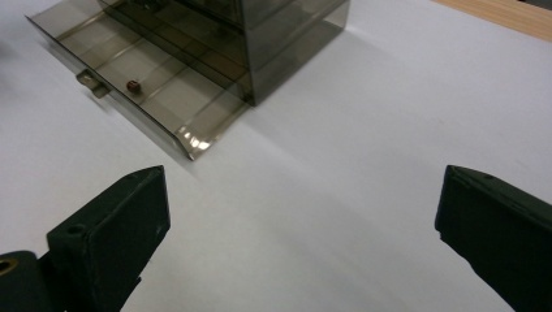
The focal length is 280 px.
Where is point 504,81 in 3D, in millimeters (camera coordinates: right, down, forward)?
(195, -63, 239)

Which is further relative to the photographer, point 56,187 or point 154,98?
point 154,98

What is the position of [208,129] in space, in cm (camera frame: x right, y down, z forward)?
(-4.9, -2.0, 21.1)

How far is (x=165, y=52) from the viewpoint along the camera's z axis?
27.3cm

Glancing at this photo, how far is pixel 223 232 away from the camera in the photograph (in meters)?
0.179

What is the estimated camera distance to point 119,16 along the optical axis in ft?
0.979

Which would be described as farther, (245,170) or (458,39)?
(458,39)

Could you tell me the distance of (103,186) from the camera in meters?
0.200

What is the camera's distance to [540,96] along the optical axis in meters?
0.228

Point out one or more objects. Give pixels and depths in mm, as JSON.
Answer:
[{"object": "handle", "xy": [94, 82], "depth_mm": 234}, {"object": "drawer", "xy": [162, 98], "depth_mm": 242}]

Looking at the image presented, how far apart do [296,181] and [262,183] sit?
0.023 meters

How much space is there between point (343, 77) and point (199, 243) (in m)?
0.179

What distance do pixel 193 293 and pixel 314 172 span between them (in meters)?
0.107

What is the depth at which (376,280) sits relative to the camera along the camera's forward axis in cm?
16.0

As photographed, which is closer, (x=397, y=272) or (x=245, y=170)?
(x=397, y=272)

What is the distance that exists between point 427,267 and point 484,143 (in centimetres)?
10.8

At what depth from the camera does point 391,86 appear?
0.241 meters

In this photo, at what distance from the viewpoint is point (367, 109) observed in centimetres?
22.8
